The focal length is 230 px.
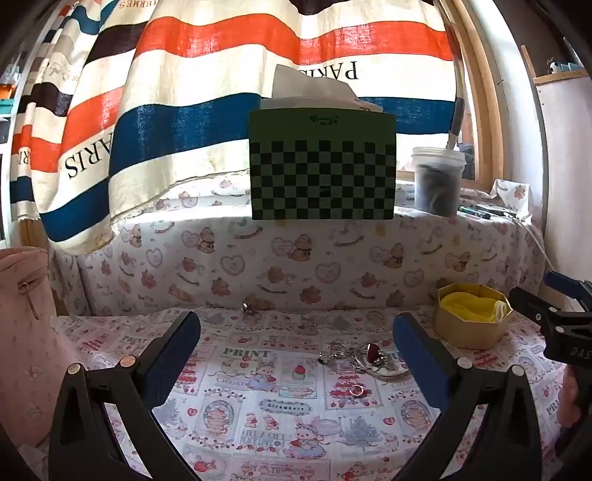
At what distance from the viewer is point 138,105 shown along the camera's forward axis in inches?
6.53

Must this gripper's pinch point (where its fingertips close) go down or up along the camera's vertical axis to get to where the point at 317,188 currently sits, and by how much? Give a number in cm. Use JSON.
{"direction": "up", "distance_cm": 10.2}

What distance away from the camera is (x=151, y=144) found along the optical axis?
194mm

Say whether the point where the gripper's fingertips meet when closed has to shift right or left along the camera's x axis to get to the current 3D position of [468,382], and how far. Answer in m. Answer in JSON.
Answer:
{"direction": "right", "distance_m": 0.057}

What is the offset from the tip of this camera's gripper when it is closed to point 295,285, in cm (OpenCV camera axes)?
(0.2, 1.9, 18.6)

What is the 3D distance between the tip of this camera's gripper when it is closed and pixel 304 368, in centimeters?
12.5

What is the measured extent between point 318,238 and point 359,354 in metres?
0.155

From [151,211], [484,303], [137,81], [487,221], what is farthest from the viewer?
[151,211]

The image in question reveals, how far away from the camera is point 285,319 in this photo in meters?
0.302

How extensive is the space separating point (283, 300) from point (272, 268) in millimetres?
53

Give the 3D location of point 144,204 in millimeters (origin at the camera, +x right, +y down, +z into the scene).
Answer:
(-157, -45, 198)

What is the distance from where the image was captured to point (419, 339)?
0.251 ft

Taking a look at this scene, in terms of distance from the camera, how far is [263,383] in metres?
0.192

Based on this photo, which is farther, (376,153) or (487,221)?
(487,221)

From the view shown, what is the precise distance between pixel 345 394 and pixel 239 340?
5.52 inches

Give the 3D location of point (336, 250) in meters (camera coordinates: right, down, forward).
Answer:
(0.055, 0.005, 0.300)

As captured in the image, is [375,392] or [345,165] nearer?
[375,392]

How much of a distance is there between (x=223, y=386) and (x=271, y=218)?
0.194m

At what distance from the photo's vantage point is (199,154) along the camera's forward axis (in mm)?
261

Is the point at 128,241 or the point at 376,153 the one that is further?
the point at 128,241

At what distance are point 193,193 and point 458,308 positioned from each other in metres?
0.489

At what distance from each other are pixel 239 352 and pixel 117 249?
0.283 metres

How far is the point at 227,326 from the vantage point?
285 mm

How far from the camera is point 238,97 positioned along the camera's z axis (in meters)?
0.238

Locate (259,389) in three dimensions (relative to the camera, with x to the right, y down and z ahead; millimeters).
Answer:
(-33, 135, 184)

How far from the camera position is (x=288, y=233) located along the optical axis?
29.3cm

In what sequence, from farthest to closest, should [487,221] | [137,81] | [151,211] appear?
[151,211] > [487,221] > [137,81]
